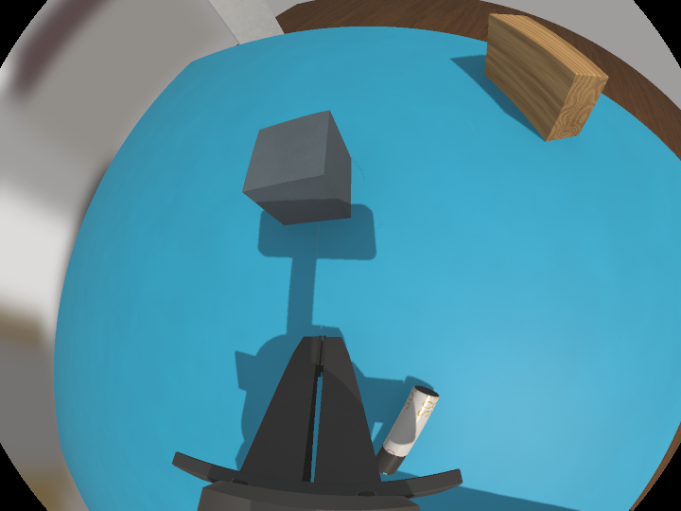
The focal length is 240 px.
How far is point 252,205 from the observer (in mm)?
174

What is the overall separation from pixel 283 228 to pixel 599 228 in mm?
217

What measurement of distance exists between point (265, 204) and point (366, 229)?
0.060 meters

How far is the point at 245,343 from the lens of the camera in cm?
14.2

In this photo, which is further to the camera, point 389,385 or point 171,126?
point 171,126

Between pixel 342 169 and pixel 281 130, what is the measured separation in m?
0.043

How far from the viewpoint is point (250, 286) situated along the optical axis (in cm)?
15.3

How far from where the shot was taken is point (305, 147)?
112mm

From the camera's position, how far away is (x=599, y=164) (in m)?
0.098

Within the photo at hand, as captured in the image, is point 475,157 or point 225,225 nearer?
point 475,157

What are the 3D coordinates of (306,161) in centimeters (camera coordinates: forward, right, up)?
(10.9, -1.6, 4.5)

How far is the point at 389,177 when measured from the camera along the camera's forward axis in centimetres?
14.6

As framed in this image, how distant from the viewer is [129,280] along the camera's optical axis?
8.38 inches

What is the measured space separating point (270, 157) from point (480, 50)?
0.252m

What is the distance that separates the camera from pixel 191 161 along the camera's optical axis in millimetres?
229

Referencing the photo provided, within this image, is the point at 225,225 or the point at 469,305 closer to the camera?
the point at 469,305

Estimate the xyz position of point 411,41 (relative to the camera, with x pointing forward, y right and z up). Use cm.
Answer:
(18.9, 8.1, 24.3)
